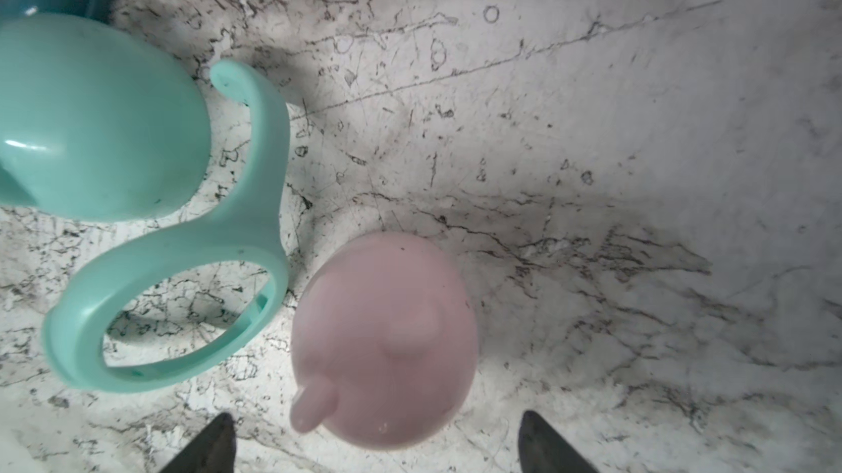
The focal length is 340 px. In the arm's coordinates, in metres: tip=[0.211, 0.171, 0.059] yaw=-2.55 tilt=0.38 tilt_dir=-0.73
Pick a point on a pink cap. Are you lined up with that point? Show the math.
Pink cap: at (385, 342)
Going straight down, the gripper lands at: (379, 436)
Error right in the picture ≈ 0.002 m
Error up in the picture ≈ 0.026 m
Picture right, in the arm's axes = (cos(yaw), sin(yaw)) = (cos(-2.55), sin(-2.55)) = (-0.830, -0.558)
Picture up, in the arm's axes = (-sin(yaw), cos(yaw)) = (0.558, -0.830)
Move = error right · picture right + error up · picture up = 0.002 · (-0.830, -0.558) + 0.026 · (0.558, -0.830) = (0.013, -0.023) m
Goal = tip + move = (0.211, 0.171) + (0.013, -0.023) = (0.224, 0.148) m
Distance to move = √(0.013² + (-0.023)²) = 0.026 m
Lined up (within 0.02 m)? 0.026 ≥ 0.02, so no
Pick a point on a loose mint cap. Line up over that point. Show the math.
Loose mint cap: at (73, 117)
Going straight down, the gripper lands at: (379, 436)
Error right in the picture ≈ -0.092 m
Error up in the picture ≈ 0.084 m
Picture right, in the arm's axes = (cos(yaw), sin(yaw)) = (cos(-2.55), sin(-2.55)) = (-0.830, -0.558)
Picture up, in the arm's axes = (-sin(yaw), cos(yaw)) = (0.558, -0.830)
Move = error right · picture right + error up · picture up = -0.092 · (-0.830, -0.558) + 0.084 · (0.558, -0.830) = (0.123, -0.018) m
Goal = tip + move = (0.211, 0.171) + (0.123, -0.018) = (0.334, 0.153) m
Distance to move = √(0.123² + (-0.018)²) = 0.124 m
Lined up already (within 0.02 m)? 0.124 ≥ 0.02, so no
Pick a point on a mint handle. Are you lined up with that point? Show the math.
Mint handle: at (198, 290)
Going straight down, the gripper lands at: (379, 436)
Error right in the picture ≈ -0.086 m
Error up in the picture ≈ 0.026 m
Picture right, in the arm's axes = (cos(yaw), sin(yaw)) = (cos(-2.55), sin(-2.55)) = (-0.830, -0.558)
Picture up, in the arm's axes = (-sin(yaw), cos(yaw)) = (0.558, -0.830)
Move = error right · picture right + error up · picture up = -0.086 · (-0.830, -0.558) + 0.026 · (0.558, -0.830) = (0.086, 0.026) m
Goal = tip + move = (0.211, 0.171) + (0.086, 0.026) = (0.297, 0.197) m
Distance to move = √(0.086² + 0.026²) = 0.090 m
Lined up (within 0.02 m)? 0.090 ≥ 0.02, so no
